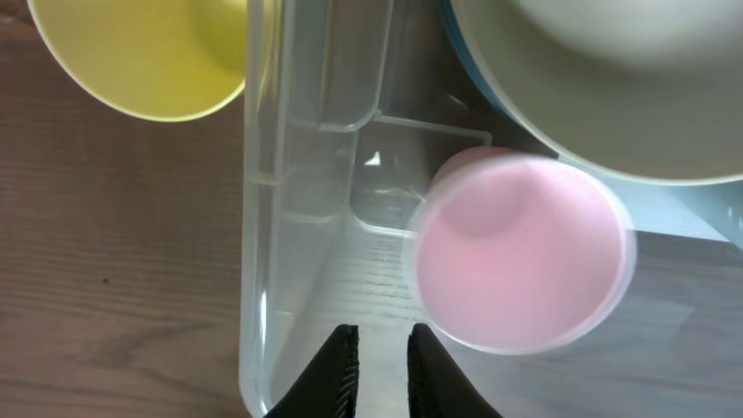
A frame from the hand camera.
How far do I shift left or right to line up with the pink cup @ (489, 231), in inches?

Probably 2.5 in right.

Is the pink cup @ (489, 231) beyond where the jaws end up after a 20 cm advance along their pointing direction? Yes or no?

No

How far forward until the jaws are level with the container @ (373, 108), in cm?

Roughly 14.3 cm.

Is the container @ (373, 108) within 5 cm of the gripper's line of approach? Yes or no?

Yes

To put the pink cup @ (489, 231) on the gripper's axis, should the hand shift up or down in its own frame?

Move the gripper down.

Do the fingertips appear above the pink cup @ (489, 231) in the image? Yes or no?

No.

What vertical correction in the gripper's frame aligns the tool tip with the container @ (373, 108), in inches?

You'd move 1.2 in up.

